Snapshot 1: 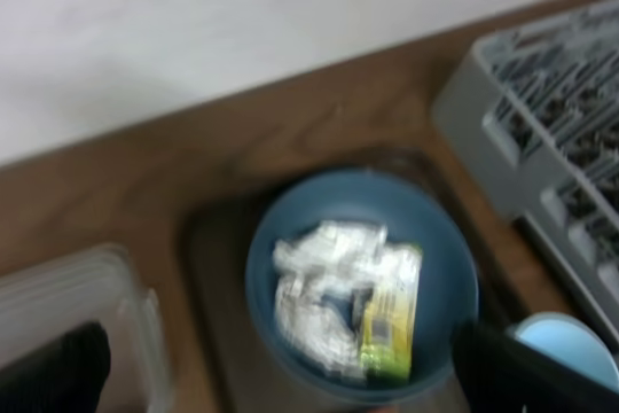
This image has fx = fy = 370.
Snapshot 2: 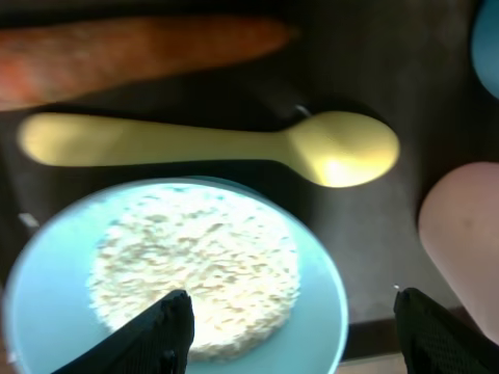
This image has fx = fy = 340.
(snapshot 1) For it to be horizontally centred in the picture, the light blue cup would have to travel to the left.
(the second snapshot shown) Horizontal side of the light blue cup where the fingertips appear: right
